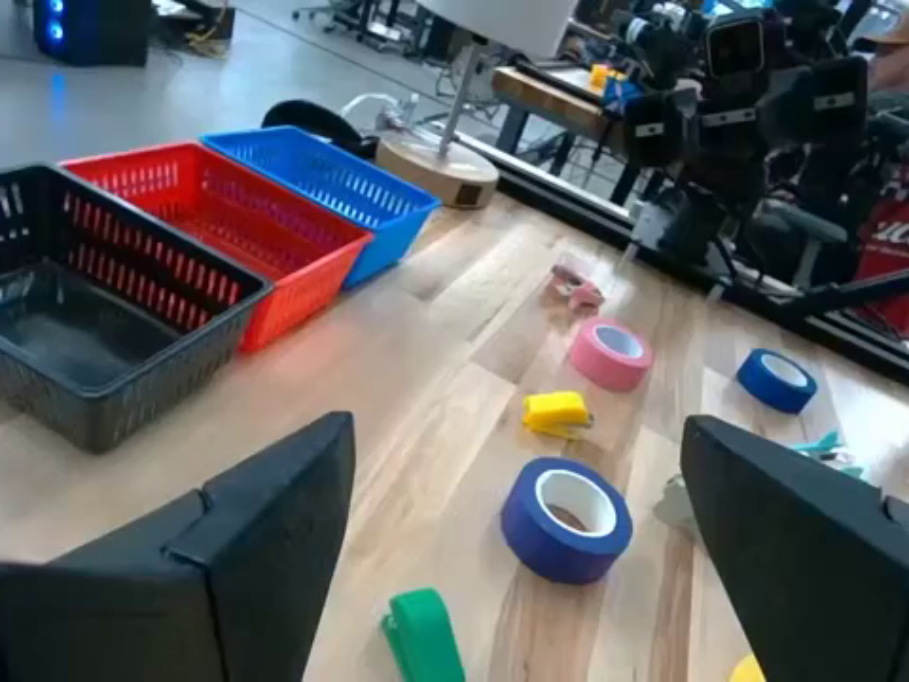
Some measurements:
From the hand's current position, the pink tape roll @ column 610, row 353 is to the right.
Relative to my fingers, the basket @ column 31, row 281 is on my left.
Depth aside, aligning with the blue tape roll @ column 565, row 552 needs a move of 3.5 centimetres to the right and 13.2 centimetres down.
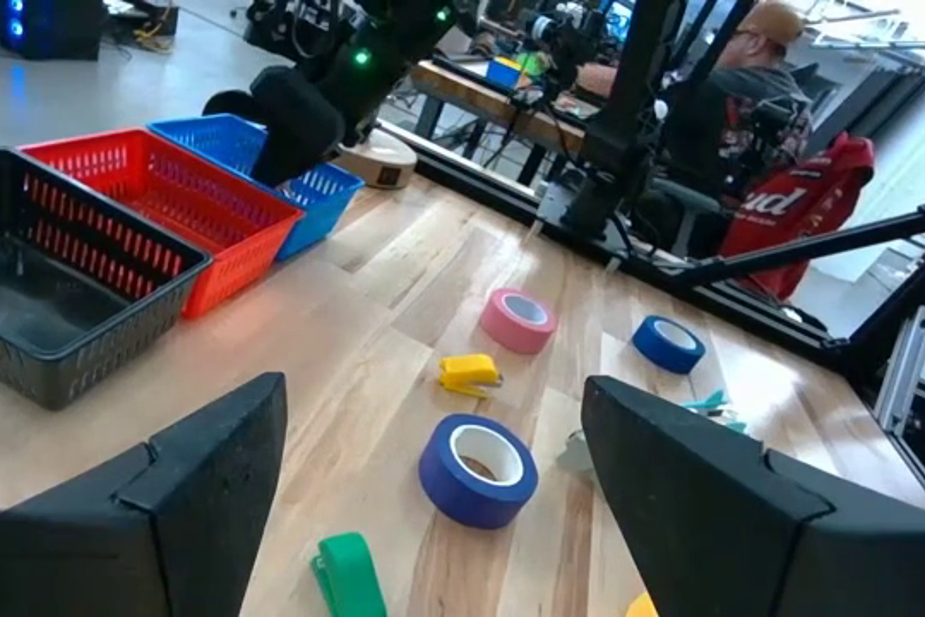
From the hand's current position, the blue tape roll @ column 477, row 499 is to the right.
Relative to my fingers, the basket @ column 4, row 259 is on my left.
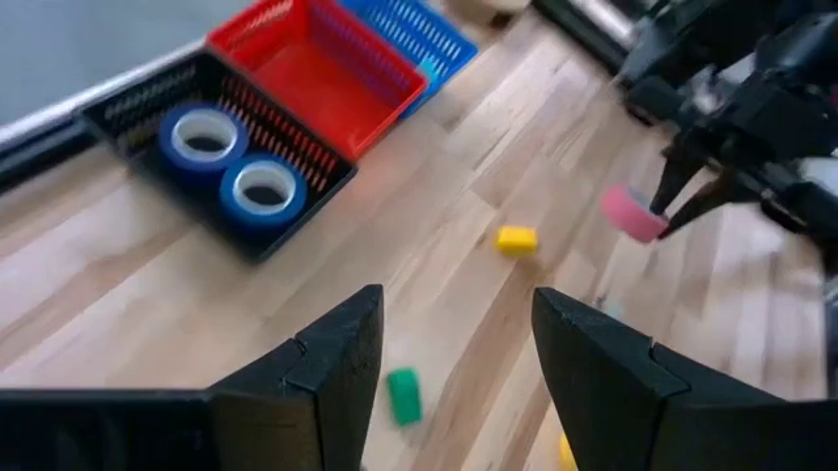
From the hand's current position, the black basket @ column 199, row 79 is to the left.
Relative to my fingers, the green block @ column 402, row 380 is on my left.
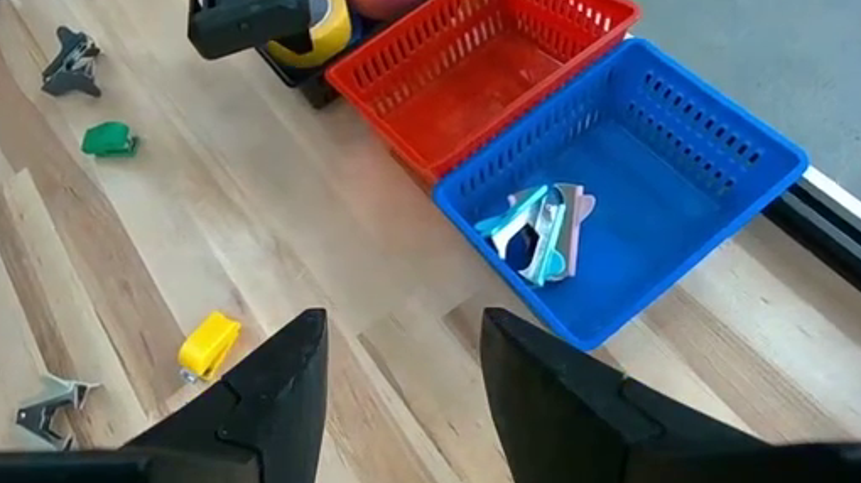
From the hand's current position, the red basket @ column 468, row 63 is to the right.
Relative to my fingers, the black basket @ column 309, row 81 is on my left.
